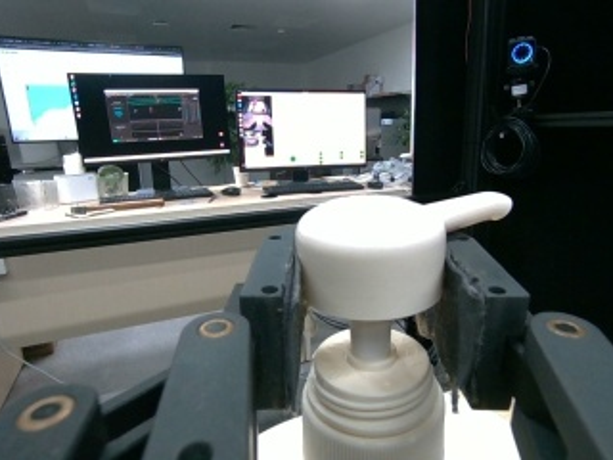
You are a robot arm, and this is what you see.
(1) what is distance of the point at 299,54 to the camera
Solution: 6.104 meters
(2) What's the depth to the bottle @ 370,403?
Solution: 0.085 meters
(3) Tell me the distance between the camera and the point at 594,22.
Solution: 0.996 meters
(4) Which one is less deep in the scene, the point at 566,353 or the point at 46,230?
Solution: The point at 566,353
(5) what depth is the point at 571,96 at
Solution: 1.070 meters
